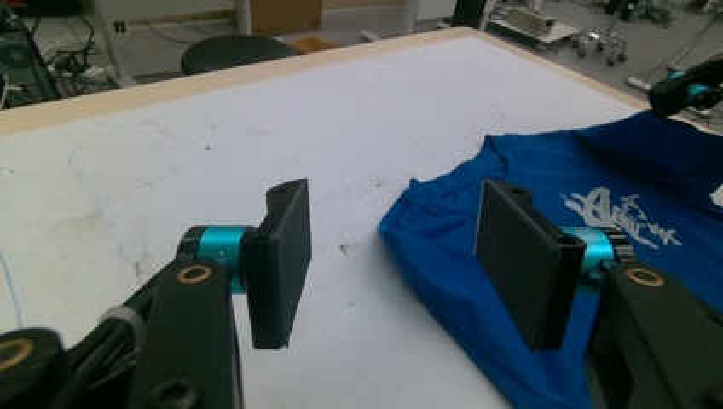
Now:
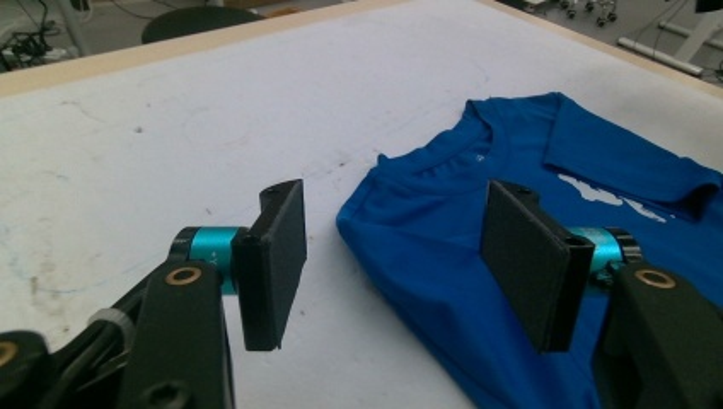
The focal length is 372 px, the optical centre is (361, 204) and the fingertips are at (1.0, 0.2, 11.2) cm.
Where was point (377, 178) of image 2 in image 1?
[410, 198]
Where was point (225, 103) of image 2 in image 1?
[278, 128]
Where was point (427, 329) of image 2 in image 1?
[454, 320]
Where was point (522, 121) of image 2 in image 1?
[534, 155]
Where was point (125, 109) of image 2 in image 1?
[194, 130]
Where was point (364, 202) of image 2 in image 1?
[399, 217]
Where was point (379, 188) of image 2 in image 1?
[411, 206]
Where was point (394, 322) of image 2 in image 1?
[426, 315]
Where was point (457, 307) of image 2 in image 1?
[479, 303]
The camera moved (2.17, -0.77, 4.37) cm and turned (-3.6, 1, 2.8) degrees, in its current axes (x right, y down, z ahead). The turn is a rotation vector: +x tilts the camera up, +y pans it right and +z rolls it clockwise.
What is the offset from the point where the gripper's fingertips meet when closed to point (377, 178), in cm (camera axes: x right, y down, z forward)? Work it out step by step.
In image 1: (410, 198)
Lens distortion: small
Corrected for the turn = (410, 198) rotated by (3.6, -1, -2.8) degrees = (403, 172)
Parallax in x = 403 - 377 = 26 px
Pixels from centre = 403 - 361 = 42 px
Depth = (focal length * move right - pixels from centre * move ahead) / parallax = (372 * 2.17 - 42 * 4.37) / 26 = (807.24 - 183.54) / 26 = 623.7 / 26 = 24.0 cm
Right of the camera = (x - centre x) * depth / focal length = (377 - 361) * 24.0 / 372 = 1.0 cm
Down from the camera = (y - centre y) * depth / focal length = (178 - 204) * 24.0 / 372 = -1.7 cm
From the fingertips = (right, down, depth) - fingertips = (1.0, -1.7, 24.0) - (1.0, 0.2, 11.2) = (0.0, -1.9, 12.8) cm
Would the fingertips close on that exact spot? no
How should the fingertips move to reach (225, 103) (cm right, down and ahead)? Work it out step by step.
In image 1: (278, 128)
Lens distortion: small
Corrected for the turn = (278, 128) rotated by (3.6, -1, -2.8) degrees = (266, 107)
Parallax in x = 266 - 225 = 41 px
Pixels from centre = 266 - 361 = -95 px
Depth = (focal length * move right - pixels from centre * move ahead) / parallax = (372 * 2.17 - (-95) * 4.37) / 41 = (807.24 - (-415.15)) / 41 = 1222.39 / 41 = 29.8 cm
Right of the camera: about -11.0 cm
Down from the camera: about -8.2 cm
From the fingertips = (right, down, depth) - fingertips = (-11.0, -8.2, 29.8) - (1.0, 0.2, 11.2) = (-12.0, -8.4, 18.6) cm
Would the fingertips close on that exact spot? no
